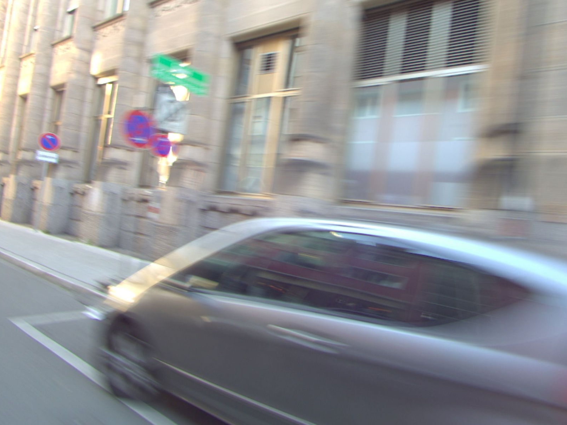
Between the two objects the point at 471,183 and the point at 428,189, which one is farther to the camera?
the point at 428,189

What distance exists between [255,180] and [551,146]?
5710mm

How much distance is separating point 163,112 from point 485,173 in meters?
5.10

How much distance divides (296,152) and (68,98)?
1010 centimetres

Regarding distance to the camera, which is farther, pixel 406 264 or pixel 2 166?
pixel 2 166

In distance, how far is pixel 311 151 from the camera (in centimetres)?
627

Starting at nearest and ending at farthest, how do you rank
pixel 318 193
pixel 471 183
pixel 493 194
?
pixel 493 194 → pixel 471 183 → pixel 318 193

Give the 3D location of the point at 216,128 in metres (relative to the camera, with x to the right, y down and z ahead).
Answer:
(-1.59, -1.94, 8.54)

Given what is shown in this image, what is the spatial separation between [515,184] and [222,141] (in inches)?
249

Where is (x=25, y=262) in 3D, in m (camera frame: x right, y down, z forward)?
(-5.21, 0.97, 7.29)

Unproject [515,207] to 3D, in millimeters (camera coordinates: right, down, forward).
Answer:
(2769, -63, 4057)

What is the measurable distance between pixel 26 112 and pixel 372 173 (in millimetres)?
14742

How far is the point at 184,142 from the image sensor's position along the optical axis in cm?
833

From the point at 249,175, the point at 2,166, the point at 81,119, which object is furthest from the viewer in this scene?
the point at 2,166

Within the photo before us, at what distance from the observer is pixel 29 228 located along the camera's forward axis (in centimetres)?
1279

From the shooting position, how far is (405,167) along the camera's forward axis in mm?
6040

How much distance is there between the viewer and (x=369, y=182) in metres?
6.34

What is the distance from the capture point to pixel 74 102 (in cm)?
1247

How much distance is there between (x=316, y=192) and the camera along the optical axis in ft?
20.1

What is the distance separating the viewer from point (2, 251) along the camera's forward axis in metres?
8.14

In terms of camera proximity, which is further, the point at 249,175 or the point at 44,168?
the point at 44,168

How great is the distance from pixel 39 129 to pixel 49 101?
1147mm

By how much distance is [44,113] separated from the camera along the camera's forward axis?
14674 millimetres
